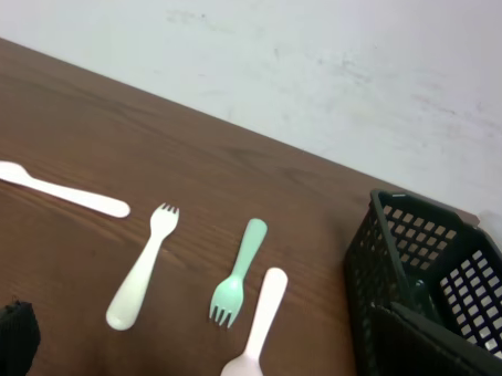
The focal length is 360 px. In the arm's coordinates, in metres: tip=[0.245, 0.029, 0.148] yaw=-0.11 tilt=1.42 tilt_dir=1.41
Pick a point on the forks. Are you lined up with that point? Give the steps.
Forks: at (139, 270)
Spot straight below the gripper: below the image
Offset right in the image ≈ -0.006 m
Offset up in the image ≈ 0.156 m
Image right, in the arm's axes = (cos(yaw), sin(yaw)) = (cos(-0.11), sin(-0.11)) = (0.994, -0.110)
Image up, in the arm's axes = (-sin(yaw), cos(yaw)) = (0.110, 0.994)
Move = offset right × image right + offset up × image up = -0.006 × (0.994, -0.110) + 0.156 × (0.110, 0.994) = (0.011, 0.156) m
Goal = tip + move = (0.245, 0.029) + (0.011, 0.156) = (0.256, 0.185) m
Length of the move = √(0.011² + 0.156²) = 0.156 m
Lined up (within 0.02 m)? 0.156 ≥ 0.02, so no
